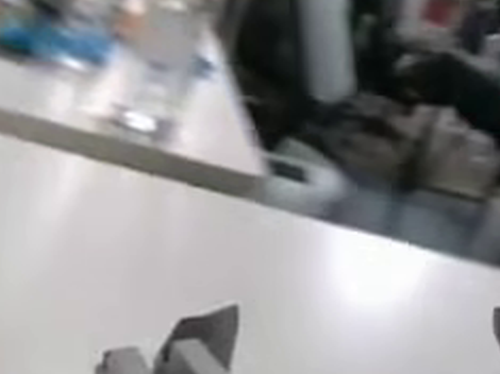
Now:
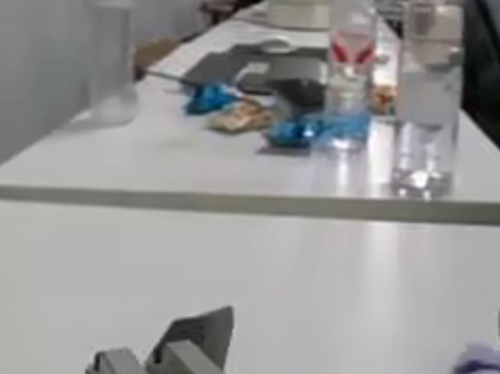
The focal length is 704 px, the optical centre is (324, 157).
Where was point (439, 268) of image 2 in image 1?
[110, 216]
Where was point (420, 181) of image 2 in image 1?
[139, 123]
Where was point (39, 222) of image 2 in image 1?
out of view
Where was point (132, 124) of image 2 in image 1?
out of view
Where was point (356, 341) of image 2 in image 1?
out of view
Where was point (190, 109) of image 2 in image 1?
out of view
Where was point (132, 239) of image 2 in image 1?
out of view
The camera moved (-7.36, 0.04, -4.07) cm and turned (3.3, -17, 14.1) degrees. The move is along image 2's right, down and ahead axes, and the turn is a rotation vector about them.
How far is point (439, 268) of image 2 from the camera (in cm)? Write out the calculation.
Same point in image 1: (110, 216)
Lens distortion: small
Without the rotation = (110, 216) rotated by (-3.3, 17, -14.1) degrees = (347, 277)
Disparity in x = 347 - 439 = -92 px
Pixels from centre = 347 - 324 = 23 px
Depth = (focal length * move right - pixels from centre * move ahead) / disparity = (704 * (-7.36) - 23 * (-4.07)) / (-92) = (-5181.44 - (-93.61)) / (-92) = -5087.83 / (-92) = 55.3 cm
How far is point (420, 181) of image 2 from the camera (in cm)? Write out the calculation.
Same point in image 1: (139, 123)
Lens distortion: small
Without the rotation = (139, 123) rotated by (-3.3, 17, -14.1) degrees = (352, 183)
Disparity in x = 352 - 420 = -68 px
Pixels from centre = 352 - 324 = 28 px
Depth = (focal length * move right - pixels from centre * move ahead) / disparity = (704 * (-7.36) - 28 * (-4.07)) / (-68) = (-5181.44 - (-113.96)) / (-68) = -5067.48 / (-68) = 74.5 cm
